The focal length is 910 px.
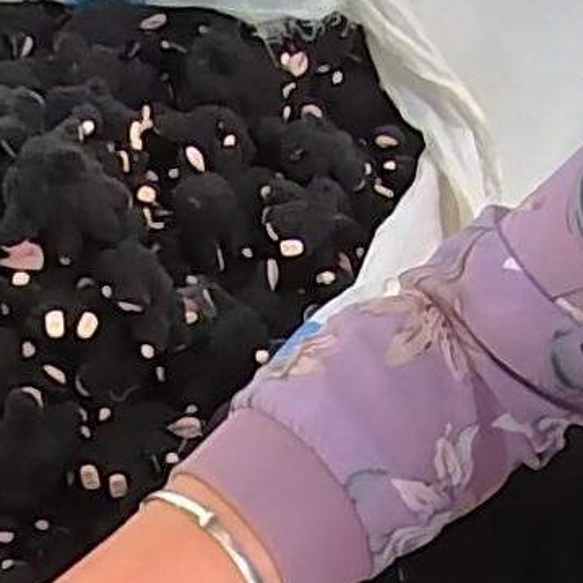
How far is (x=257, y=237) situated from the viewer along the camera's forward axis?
0.977 m

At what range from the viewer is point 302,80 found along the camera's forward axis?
42.15 inches

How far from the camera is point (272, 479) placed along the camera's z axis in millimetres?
335

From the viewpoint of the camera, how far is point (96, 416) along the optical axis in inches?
33.80

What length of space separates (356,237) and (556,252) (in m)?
0.639

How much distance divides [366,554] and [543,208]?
0.153m

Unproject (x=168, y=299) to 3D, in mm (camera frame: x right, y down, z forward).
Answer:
(-117, 9, 886)

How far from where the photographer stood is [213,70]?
102.3cm

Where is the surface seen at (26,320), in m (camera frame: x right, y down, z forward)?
(-0.238, 0.027, 0.848)

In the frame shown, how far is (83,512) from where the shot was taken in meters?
0.827

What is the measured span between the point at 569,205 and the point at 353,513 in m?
0.143

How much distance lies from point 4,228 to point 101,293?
10.5 cm

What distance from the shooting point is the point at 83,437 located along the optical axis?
0.855 metres

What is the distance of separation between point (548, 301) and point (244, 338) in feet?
1.860

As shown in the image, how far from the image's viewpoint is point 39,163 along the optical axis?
0.841m

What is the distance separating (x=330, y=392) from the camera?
0.358 metres

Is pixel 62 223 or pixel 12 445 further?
pixel 62 223

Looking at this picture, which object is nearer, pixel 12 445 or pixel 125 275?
pixel 12 445

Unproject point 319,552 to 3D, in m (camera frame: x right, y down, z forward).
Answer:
(0.011, 0.099, 0.340)
